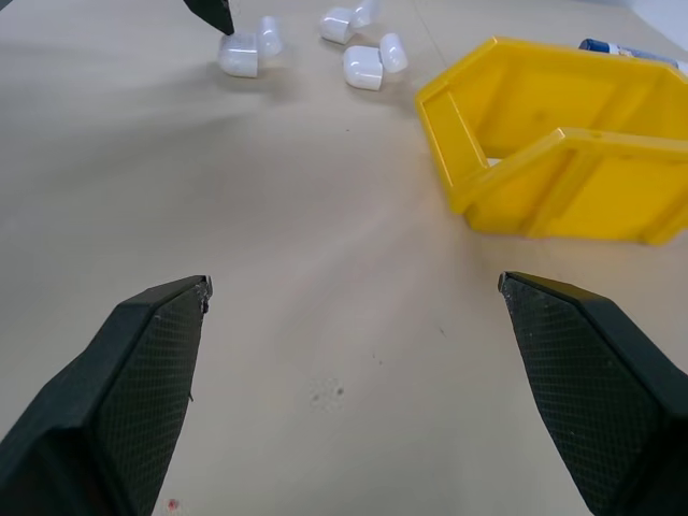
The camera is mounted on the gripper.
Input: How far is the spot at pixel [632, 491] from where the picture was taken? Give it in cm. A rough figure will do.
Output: approximately 6 cm
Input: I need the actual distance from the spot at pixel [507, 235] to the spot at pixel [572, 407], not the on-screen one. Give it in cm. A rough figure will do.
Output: approximately 23 cm
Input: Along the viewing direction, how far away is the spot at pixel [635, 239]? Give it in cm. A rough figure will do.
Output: approximately 28 cm
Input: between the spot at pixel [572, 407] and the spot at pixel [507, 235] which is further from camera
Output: the spot at pixel [507, 235]
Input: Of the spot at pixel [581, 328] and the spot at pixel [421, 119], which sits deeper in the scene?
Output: the spot at pixel [421, 119]
